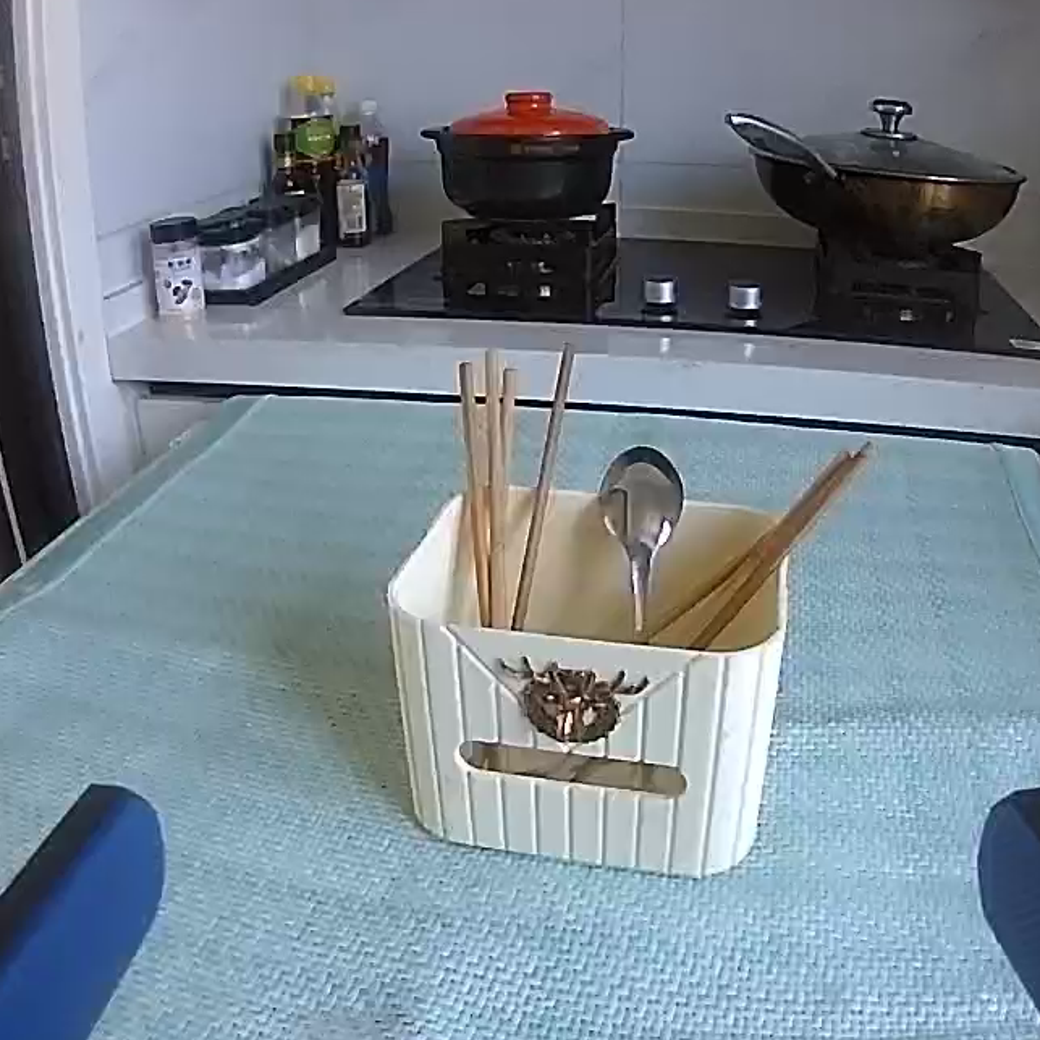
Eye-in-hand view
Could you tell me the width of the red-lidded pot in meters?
0.205 m
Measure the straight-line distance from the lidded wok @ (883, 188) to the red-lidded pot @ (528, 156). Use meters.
0.390 m
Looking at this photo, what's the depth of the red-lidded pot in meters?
1.063 m
